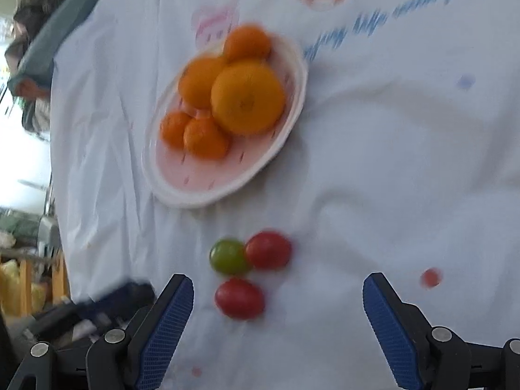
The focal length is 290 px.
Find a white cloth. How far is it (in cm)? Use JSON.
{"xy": [452, 173], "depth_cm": 15.5}
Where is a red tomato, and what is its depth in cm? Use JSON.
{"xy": [239, 297], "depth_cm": 20.1}
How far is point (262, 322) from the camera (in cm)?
20.2
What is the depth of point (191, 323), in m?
0.231
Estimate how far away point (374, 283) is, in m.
0.101
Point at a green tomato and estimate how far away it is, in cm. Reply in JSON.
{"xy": [228, 254], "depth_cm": 21.4}
